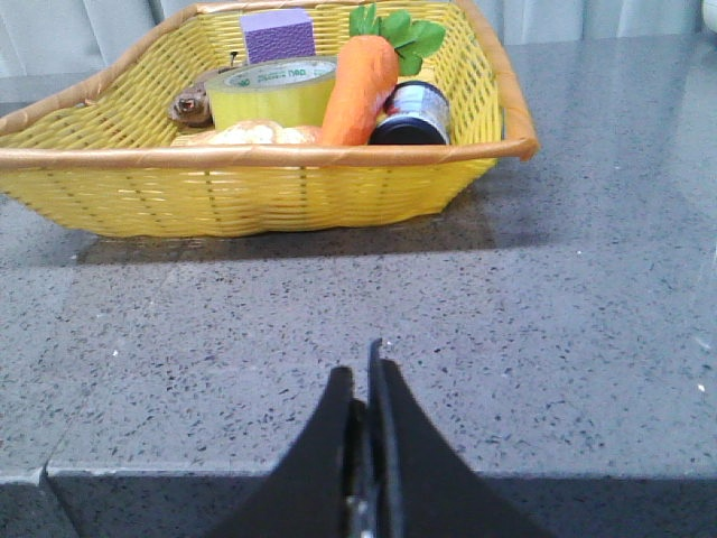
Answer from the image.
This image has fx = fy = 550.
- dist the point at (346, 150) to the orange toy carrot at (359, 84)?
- 8.1 cm
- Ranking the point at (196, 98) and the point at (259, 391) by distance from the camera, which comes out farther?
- The point at (196, 98)
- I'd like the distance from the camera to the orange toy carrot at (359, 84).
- 31.3 cm
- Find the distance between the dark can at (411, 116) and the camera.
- 30.9 cm
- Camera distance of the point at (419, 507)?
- 6.7 cm
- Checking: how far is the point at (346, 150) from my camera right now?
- 24.9 cm
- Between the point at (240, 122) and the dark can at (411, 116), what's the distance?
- 9.4 cm
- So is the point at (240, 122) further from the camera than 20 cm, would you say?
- Yep
